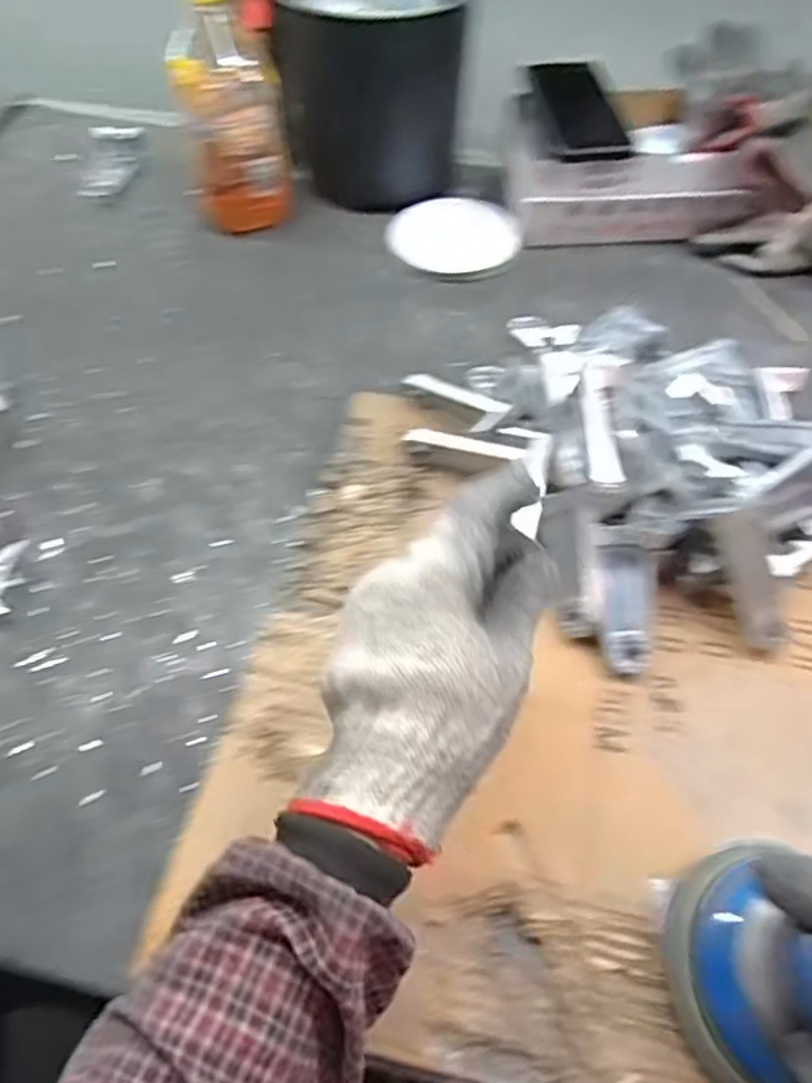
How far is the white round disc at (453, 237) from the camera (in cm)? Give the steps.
Edge pixels: (385, 238), (522, 239)
Actual size across the line of sight ≈ 13.3 cm
Apparent size = sqrt((522 - 385)^2 + (239 - 238)^2) = 137 px
Focal length ≈ 730 px
Distance = focal length * actual size / apparent size = 730 * 13.3 / 137 = 70.9 cm
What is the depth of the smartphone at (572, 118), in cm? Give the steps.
Edge pixels: (525, 67), (633, 154)
Actual size across the line of sight ≈ 12.7 cm
Apparent size = sqrt((633 - 525)^2 + (154 - 67)^2) = 139 px
Distance = focal length * actual size / apparent size = 730 * 12.7 / 139 = 66.7 cm
